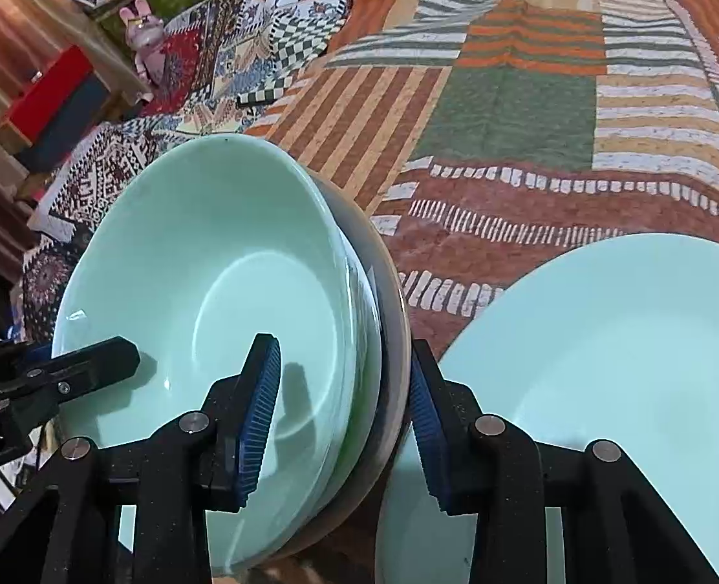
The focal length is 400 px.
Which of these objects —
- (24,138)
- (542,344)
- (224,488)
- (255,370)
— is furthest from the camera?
(24,138)

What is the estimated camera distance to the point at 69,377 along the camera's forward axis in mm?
122

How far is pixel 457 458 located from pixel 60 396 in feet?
0.458

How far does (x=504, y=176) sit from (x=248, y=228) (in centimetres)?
12.9

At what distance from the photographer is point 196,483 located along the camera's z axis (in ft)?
0.209

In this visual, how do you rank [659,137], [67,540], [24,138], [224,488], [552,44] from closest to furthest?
[67,540]
[224,488]
[659,137]
[552,44]
[24,138]

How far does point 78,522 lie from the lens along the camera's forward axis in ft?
0.153

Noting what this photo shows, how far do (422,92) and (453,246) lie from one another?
140 mm

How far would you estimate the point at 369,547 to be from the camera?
128mm

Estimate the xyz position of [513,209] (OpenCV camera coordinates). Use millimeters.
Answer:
(74, -38, 179)

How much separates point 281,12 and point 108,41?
3.931ft

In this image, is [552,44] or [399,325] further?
[552,44]

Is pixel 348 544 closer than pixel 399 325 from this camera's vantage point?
No

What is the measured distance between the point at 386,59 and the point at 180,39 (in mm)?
628

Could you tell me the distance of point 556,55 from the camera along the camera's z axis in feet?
0.740

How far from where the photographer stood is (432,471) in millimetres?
79

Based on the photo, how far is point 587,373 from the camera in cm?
12.1

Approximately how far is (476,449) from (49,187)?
0.809 m

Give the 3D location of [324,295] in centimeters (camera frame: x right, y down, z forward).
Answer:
(-1.2, 0.1, 14.0)

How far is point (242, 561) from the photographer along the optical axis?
0.275 feet

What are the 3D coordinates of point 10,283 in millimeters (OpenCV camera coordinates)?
(-1359, 9, 1125)

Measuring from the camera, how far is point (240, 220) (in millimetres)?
152

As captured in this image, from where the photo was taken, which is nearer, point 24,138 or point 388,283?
point 388,283
